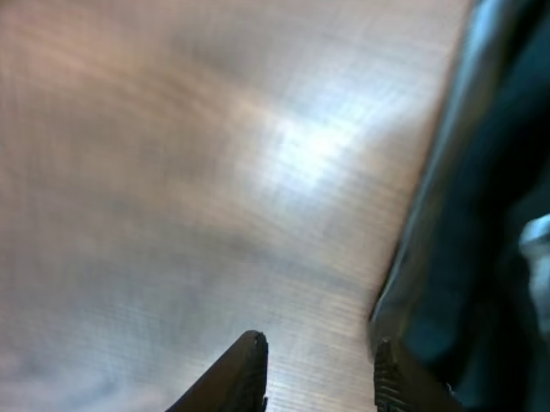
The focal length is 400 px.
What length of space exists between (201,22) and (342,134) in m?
0.09

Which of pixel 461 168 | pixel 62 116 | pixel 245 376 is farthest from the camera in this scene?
pixel 461 168

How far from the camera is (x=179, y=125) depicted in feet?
0.67

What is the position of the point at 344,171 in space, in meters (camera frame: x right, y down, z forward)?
(0.038, -0.018, 0.214)

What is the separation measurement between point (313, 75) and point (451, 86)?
78mm

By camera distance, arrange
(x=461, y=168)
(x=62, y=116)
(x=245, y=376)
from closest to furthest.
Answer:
1. (x=245, y=376)
2. (x=62, y=116)
3. (x=461, y=168)

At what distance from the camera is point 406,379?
2.67 inches

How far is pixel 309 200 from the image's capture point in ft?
0.70

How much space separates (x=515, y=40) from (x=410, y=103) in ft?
0.24

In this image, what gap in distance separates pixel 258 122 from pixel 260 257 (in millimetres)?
70

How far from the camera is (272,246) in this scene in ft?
0.71

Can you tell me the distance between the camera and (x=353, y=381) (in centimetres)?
23.1

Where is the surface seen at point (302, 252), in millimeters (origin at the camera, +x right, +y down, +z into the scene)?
(15, 25, 218)

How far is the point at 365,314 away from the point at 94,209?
0.500 ft

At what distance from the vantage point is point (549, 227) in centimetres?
21.2

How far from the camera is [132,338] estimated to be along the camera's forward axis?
216 mm

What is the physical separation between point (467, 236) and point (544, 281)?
5.0 cm

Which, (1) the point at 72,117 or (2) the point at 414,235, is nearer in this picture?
(1) the point at 72,117

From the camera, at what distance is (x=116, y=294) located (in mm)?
213

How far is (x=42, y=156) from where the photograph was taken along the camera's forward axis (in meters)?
0.20

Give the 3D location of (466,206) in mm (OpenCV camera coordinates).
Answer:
(112, 0, 223)

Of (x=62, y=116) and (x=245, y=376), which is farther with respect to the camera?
(x=62, y=116)

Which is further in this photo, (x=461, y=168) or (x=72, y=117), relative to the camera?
(x=461, y=168)
